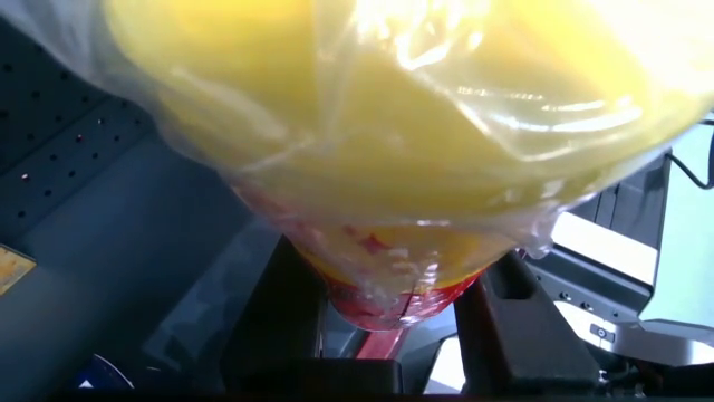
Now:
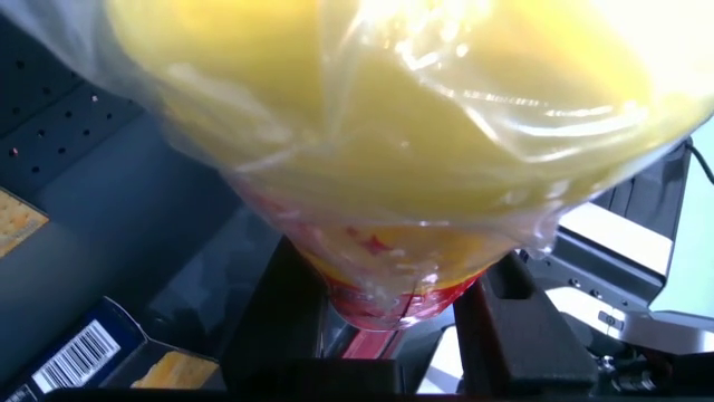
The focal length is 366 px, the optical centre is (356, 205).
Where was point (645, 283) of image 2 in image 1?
[633, 293]
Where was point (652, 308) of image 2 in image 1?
[641, 318]
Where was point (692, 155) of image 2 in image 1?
[672, 164]
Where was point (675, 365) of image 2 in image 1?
[665, 377]
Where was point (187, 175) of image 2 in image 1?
[176, 211]
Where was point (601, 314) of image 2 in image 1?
[593, 327]
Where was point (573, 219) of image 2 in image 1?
[560, 232]
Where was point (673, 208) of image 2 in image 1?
[656, 216]
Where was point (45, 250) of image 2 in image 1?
[32, 297]
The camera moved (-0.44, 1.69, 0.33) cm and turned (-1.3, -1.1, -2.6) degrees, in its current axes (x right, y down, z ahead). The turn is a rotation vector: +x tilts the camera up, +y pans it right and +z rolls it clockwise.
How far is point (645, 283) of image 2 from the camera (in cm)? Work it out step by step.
Same point in image 1: (633, 293)
Lens distortion: small
Without the rotation = (633, 293) rotated by (1.3, 1.1, 2.6) degrees = (638, 298)
Parallax in y = 298 - 283 = 15 px
Pixels from centre = 298 - 205 = 93 px
Depth = (focal length * move down - pixels from centre * move ahead) / parallax = (366 * 1.69 - 93 * 0.33) / 15 = (618.54 - 30.69) / 15 = 587.85 / 15 = 39.2 cm
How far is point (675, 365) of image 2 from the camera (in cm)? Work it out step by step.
Same point in image 1: (665, 377)
Lens distortion: small
Without the rotation = (665, 377) rotated by (1.3, 1.1, 2.6) degrees = (666, 384)
Parallax in y = 384 - 365 = 19 px
Pixels from centre = 384 - 205 = 179 px
Depth = (focal length * move down - pixels from centre * move ahead) / parallax = (366 * 1.69 - 179 * 0.33) / 19 = (618.54 - 59.07) / 19 = 559.47 / 19 = 29.4 cm
